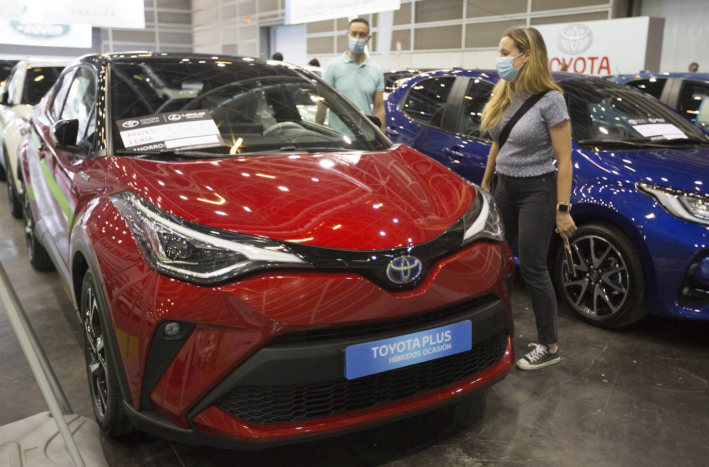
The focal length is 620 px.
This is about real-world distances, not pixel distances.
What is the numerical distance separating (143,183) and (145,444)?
0.89m

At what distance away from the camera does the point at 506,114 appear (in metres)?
2.60

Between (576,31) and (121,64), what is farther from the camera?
(576,31)

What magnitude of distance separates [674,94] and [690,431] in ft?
13.5

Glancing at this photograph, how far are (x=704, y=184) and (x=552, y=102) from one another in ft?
3.05

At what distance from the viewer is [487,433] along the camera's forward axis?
221 centimetres

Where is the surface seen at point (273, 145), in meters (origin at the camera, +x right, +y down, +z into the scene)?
(-0.31, -0.34, 2.41)

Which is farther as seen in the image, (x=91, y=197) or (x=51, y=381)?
(x=91, y=197)

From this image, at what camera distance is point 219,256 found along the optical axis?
1642 millimetres

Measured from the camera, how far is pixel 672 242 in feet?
8.91

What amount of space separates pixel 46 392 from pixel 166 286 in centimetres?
37

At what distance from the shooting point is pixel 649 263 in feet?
9.21

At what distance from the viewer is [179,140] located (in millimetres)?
2293

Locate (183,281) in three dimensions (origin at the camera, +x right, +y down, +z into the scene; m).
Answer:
(-0.45, 0.13, 1.62)

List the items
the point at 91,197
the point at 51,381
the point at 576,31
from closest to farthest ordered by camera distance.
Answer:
the point at 51,381
the point at 91,197
the point at 576,31

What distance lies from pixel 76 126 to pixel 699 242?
2646mm

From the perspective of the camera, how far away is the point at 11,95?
6152 millimetres

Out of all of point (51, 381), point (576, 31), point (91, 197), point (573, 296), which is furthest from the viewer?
point (576, 31)

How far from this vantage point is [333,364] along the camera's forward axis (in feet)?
5.41

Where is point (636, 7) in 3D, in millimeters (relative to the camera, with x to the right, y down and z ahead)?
(5395, -4314, 11836)

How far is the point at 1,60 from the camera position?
9.53 meters

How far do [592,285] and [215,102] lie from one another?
2022 millimetres

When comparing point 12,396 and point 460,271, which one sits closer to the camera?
point 460,271
